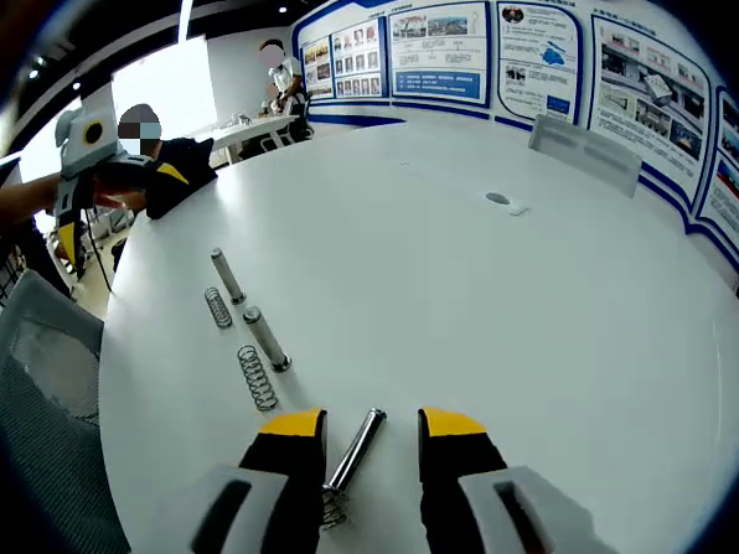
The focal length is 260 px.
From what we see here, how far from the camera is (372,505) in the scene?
102 millimetres

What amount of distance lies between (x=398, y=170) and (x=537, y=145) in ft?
2.159

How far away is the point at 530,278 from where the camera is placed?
0.230 metres

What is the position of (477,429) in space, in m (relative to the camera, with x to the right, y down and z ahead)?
(0.041, 0.057, 0.080)

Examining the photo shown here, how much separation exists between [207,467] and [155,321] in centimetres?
18.1

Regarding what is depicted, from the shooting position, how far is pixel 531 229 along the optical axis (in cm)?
29.9

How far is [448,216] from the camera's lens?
32.5cm

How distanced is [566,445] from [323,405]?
0.168 m

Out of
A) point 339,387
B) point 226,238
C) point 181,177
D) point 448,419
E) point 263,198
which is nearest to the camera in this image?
point 448,419

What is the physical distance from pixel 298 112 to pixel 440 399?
276.0 cm

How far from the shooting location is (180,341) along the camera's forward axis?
7.61 inches

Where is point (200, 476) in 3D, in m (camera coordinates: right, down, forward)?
(-0.114, 0.130, 0.106)

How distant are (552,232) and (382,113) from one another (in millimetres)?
2996

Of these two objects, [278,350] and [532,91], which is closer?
[278,350]

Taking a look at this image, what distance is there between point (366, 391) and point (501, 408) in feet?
0.299

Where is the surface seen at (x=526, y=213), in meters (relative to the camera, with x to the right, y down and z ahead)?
(0.233, -0.097, 0.333)

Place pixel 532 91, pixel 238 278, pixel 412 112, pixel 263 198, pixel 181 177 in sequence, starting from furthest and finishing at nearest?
pixel 412 112
pixel 532 91
pixel 181 177
pixel 263 198
pixel 238 278

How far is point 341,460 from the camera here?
0.393ft

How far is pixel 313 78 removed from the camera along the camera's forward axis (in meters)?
3.216

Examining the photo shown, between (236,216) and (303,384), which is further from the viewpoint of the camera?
(236,216)

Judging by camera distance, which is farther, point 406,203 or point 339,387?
point 406,203

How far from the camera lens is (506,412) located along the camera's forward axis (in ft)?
0.448

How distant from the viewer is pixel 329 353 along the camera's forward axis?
18.3 cm
